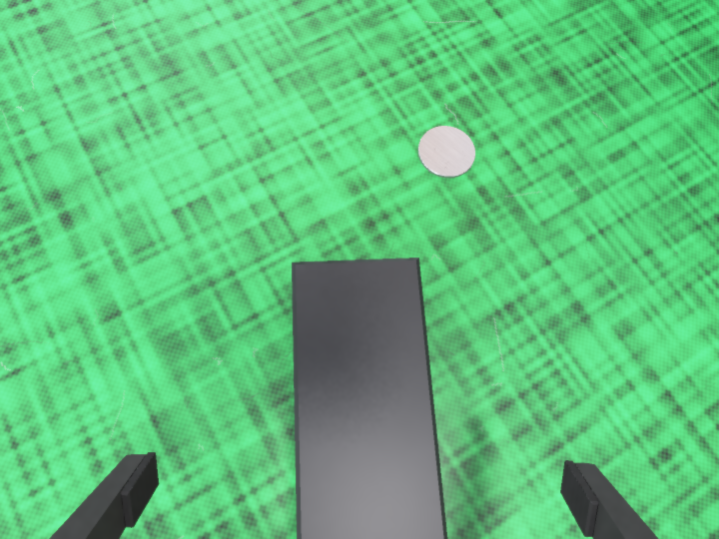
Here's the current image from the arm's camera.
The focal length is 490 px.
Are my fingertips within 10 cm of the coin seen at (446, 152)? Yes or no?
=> no
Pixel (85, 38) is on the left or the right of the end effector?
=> left
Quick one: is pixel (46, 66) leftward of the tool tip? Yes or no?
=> yes
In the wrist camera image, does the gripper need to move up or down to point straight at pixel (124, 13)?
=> up
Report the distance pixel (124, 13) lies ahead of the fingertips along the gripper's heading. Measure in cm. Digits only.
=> 15.3
